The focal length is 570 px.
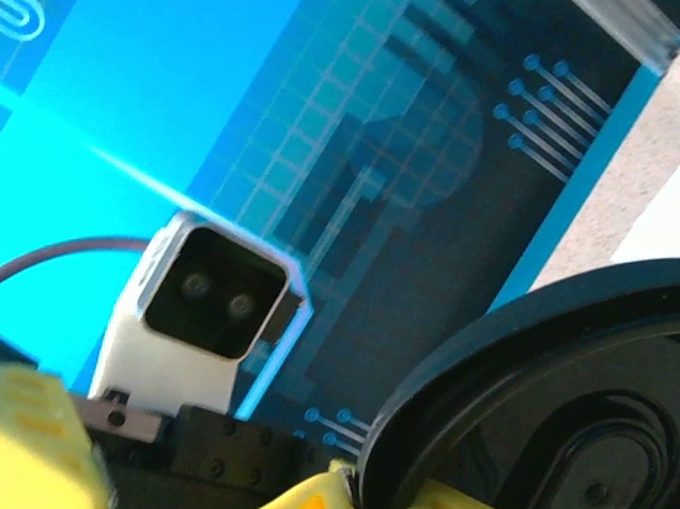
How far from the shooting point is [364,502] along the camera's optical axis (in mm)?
76

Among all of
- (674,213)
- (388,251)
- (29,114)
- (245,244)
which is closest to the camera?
(245,244)

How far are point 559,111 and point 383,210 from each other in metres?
0.274

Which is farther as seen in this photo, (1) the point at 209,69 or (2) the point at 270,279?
(1) the point at 209,69

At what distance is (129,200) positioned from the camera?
2.208 ft

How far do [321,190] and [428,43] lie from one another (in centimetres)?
22.2

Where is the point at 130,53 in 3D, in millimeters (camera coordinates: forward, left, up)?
(654, 228, 220)

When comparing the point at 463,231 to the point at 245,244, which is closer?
the point at 245,244

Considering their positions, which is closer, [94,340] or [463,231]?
[94,340]

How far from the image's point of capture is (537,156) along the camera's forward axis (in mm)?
759

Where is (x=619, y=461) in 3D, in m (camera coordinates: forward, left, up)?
(0.087, -0.045, -0.033)

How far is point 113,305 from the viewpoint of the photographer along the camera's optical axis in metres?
0.676

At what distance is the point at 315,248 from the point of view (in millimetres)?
720

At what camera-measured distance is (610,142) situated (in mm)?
734

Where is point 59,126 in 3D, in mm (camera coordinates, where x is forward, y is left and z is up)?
(650, 306, 139)

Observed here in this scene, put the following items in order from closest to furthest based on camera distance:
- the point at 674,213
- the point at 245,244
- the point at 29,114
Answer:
the point at 245,244, the point at 674,213, the point at 29,114

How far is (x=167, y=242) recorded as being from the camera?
19.7cm

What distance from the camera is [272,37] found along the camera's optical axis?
679 mm

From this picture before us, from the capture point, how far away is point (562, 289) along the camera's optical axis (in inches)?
2.79

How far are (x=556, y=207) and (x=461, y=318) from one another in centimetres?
19.7

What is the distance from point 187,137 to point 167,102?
43 millimetres

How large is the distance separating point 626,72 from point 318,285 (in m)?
0.505

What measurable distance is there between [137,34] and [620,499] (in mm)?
684
